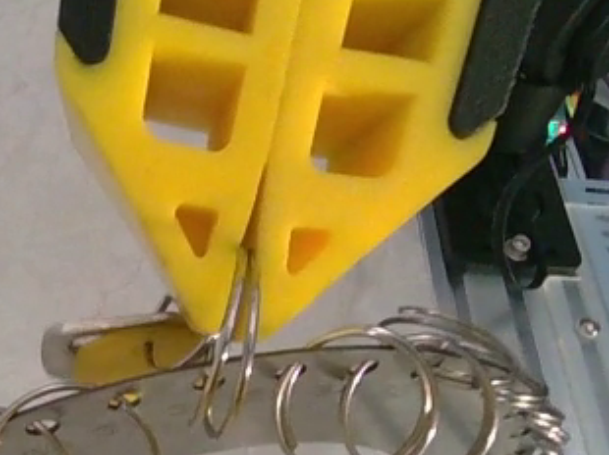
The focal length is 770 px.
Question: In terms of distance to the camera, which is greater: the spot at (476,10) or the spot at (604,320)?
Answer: The spot at (604,320)

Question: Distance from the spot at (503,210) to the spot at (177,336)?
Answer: 328 mm

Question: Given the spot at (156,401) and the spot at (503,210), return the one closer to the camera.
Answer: The spot at (156,401)

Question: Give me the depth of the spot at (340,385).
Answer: 111 mm

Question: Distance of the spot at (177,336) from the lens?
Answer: 105 mm

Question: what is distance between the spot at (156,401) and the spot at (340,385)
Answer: 26 mm

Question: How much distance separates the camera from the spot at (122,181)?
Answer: 83 mm

